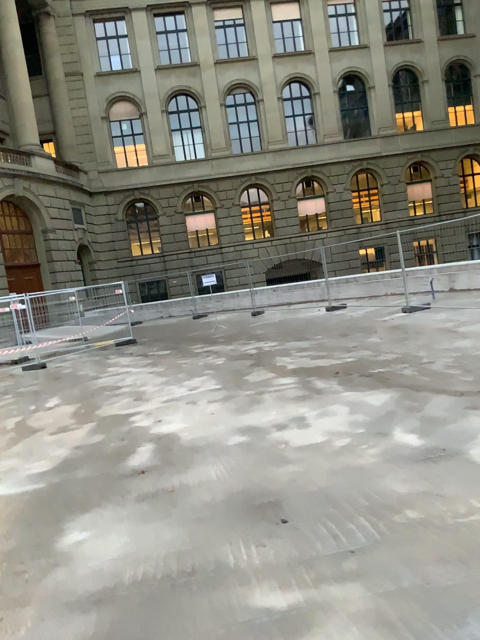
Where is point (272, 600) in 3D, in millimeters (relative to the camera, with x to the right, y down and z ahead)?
(148, 1267, 2340)

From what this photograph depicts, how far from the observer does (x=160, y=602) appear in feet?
8.05

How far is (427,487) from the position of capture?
3.23 meters

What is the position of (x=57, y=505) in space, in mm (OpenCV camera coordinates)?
(-1311, 1389, 3834)

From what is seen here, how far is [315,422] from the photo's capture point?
488 cm

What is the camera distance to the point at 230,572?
8.59 feet

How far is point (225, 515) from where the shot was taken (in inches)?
130

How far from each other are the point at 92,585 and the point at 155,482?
4.35 ft

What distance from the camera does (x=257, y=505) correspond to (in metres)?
3.37

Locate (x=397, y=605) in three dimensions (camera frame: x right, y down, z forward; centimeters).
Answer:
(65, 120, 218)

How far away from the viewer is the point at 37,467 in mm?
4699

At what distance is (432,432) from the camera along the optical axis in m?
4.15

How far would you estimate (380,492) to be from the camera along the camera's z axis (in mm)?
3268

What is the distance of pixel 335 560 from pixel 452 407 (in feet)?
8.40
